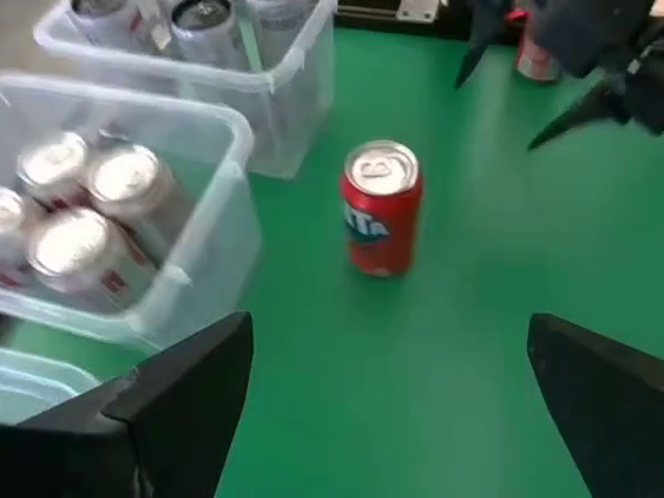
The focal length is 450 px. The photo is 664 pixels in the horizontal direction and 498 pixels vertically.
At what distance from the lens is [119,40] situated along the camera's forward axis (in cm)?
42.6

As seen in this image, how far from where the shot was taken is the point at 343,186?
342 mm

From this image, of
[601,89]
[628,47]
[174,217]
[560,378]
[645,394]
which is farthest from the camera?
[174,217]

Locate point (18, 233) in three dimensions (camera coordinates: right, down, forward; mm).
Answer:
(-228, -11, 334)

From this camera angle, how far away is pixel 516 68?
559 millimetres

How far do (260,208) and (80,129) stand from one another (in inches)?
6.87

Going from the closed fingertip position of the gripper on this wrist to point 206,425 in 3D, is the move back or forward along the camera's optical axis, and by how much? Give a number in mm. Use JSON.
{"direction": "back", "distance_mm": 28}

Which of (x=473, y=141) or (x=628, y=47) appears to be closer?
(x=628, y=47)

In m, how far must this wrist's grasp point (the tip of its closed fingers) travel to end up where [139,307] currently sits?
0.20

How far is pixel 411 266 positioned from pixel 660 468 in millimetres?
358

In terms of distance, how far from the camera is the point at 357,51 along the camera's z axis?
60.4cm

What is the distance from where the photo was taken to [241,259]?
1.345 feet

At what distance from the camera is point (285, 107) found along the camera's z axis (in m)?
0.42

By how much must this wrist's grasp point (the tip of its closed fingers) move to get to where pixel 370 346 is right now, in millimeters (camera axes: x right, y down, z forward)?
(18, 64, 277)

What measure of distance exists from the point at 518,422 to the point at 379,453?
111 millimetres

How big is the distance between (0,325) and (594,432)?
502 millimetres

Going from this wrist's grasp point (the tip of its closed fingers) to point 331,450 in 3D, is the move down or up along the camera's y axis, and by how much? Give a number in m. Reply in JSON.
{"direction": "down", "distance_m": 0.137}

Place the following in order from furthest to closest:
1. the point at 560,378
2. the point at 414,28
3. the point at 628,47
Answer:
the point at 414,28 > the point at 628,47 > the point at 560,378

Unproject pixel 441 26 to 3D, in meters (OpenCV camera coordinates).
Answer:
(0.148, -0.299, 0.597)

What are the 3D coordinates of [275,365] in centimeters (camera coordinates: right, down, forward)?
(-4.8, 10.0, 38.4)

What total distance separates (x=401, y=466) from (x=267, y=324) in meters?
0.16

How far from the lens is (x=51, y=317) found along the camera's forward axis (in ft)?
0.86

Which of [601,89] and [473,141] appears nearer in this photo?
[601,89]

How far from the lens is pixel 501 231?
1.427ft

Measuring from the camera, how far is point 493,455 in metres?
0.33

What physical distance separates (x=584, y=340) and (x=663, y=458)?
2.5 centimetres
